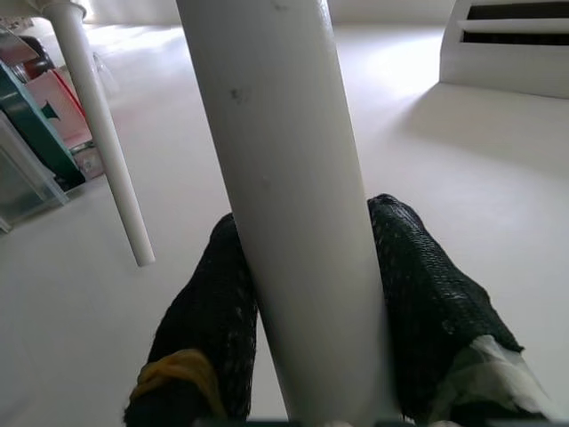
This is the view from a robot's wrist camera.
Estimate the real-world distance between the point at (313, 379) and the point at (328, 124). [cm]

Approximately 4.8 cm.

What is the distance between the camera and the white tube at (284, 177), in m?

I'd say 0.062 m.

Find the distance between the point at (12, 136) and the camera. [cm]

Its depth is about 78.0 cm.

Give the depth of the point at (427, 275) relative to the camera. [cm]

I'd say 6.2 cm.

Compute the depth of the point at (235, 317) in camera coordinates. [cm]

Somewhere near 6.1 cm.

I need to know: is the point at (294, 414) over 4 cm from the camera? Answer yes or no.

Yes

